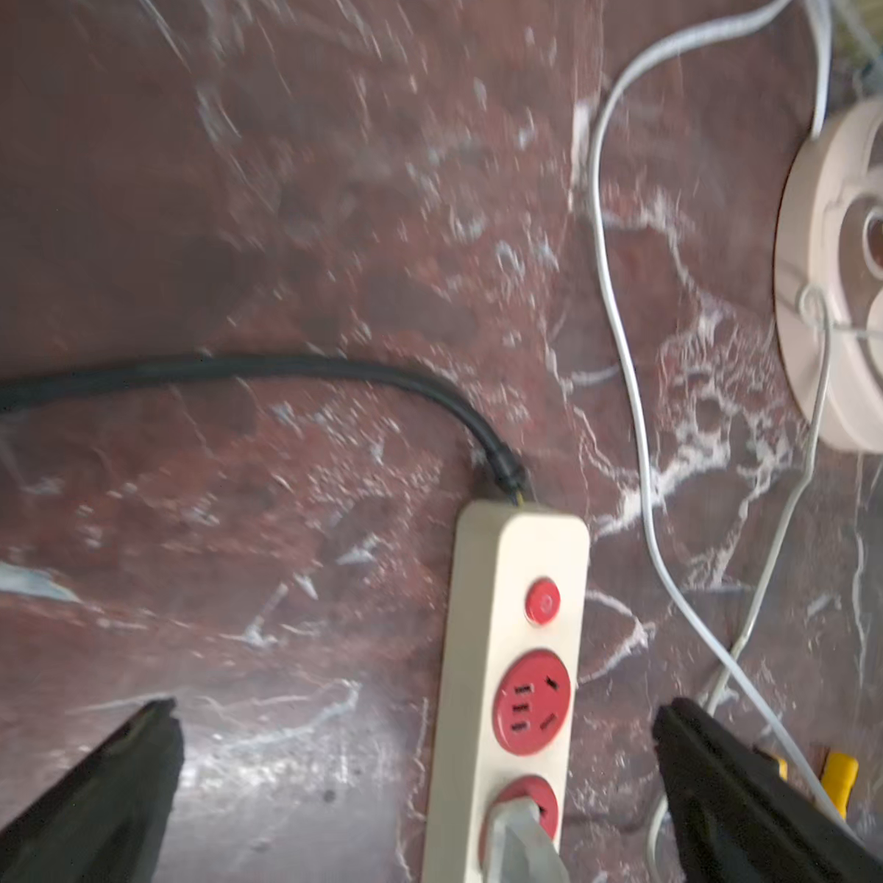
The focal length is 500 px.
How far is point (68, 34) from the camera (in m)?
0.140
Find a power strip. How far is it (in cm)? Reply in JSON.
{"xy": [523, 547], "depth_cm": 18.8}
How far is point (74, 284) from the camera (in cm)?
14.2
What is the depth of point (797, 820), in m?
0.063
